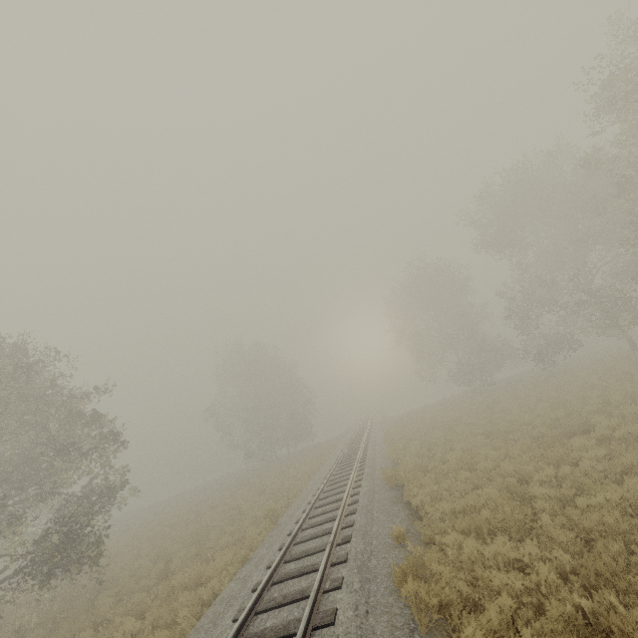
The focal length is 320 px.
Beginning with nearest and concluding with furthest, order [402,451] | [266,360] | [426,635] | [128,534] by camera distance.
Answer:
[426,635] < [402,451] < [128,534] < [266,360]

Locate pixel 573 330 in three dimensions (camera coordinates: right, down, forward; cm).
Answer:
(2097, 94, 2627)

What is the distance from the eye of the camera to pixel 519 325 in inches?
1035

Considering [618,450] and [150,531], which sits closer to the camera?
[618,450]

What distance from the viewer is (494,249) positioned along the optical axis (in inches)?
1220

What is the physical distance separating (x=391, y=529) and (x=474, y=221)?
31.3m

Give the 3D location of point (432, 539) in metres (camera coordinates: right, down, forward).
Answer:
(2.96, 5.77, 8.34)

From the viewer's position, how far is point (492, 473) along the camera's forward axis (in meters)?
11.1

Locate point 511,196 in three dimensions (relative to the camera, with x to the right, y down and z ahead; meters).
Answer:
(16.47, -10.43, 27.23)

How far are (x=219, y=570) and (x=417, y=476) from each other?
8152 millimetres

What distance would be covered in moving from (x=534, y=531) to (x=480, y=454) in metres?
7.64

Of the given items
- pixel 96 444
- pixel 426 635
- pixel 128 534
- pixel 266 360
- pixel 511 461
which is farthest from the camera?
pixel 266 360

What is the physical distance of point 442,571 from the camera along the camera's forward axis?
614cm

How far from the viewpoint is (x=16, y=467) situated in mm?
13609

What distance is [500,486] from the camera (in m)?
9.33

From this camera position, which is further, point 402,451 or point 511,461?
point 402,451

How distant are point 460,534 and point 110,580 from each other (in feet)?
53.3

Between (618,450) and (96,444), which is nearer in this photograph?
(618,450)

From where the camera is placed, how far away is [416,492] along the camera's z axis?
1081 cm

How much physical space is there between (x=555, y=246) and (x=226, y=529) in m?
33.7
